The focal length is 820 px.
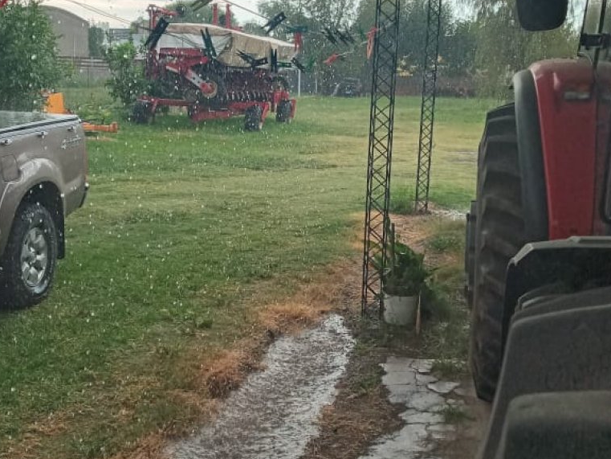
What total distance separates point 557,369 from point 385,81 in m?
5.05

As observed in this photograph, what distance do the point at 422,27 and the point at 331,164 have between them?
22368 millimetres

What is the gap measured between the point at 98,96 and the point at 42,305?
20891 mm

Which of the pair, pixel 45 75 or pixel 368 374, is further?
pixel 45 75

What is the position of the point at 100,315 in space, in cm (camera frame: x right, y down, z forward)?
(-147, 61, 583)

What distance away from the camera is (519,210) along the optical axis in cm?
384

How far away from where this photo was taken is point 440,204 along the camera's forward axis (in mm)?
11500

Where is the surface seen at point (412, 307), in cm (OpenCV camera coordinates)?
(76, 56, 590)

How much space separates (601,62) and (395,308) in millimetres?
2630

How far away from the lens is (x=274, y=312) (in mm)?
6111

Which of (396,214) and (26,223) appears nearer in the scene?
(26,223)

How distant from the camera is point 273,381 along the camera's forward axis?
4.96 m

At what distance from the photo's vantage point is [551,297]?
80.5 inches

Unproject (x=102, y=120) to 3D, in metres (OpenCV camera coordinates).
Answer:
(-5.03, -2.71, 20.18)

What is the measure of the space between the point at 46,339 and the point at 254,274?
2.24m

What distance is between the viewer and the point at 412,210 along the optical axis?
425 inches

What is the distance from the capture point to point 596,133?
11.6 ft

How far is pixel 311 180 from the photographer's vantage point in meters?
13.6

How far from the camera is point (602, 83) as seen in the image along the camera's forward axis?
3.61m

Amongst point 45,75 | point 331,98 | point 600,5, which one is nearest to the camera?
point 600,5

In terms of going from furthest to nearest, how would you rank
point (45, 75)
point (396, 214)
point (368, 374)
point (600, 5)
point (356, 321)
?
1. point (45, 75)
2. point (396, 214)
3. point (356, 321)
4. point (368, 374)
5. point (600, 5)

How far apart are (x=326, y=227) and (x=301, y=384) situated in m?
4.52

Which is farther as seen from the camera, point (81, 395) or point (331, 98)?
point (331, 98)
